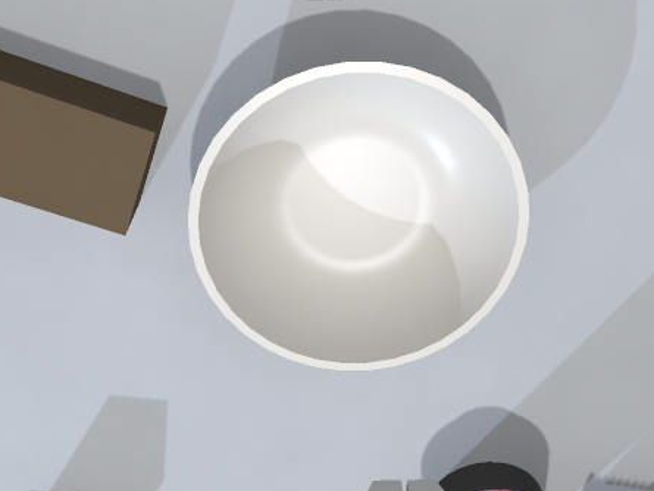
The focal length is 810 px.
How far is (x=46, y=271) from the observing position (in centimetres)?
27.3

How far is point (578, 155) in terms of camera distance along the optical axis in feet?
0.853

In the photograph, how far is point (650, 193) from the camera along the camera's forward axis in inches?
10.50

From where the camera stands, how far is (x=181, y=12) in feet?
0.775

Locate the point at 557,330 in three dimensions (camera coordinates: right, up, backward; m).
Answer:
(0.082, -0.030, -0.290)

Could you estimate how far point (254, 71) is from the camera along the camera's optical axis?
245 mm

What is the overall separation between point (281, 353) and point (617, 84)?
13.4 cm

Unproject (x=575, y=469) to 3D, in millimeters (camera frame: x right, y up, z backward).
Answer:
(98, -89, -320)

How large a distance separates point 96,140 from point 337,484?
0.169m

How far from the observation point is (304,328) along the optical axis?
266 mm

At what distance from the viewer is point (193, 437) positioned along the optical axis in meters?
0.307

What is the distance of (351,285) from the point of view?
0.272 meters

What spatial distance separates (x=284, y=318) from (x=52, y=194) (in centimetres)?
8.2

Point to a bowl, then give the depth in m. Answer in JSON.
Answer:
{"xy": [359, 215], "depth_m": 0.263}

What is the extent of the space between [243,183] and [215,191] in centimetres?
1.2

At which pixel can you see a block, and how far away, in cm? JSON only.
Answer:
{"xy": [34, 134], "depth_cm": 22.7}
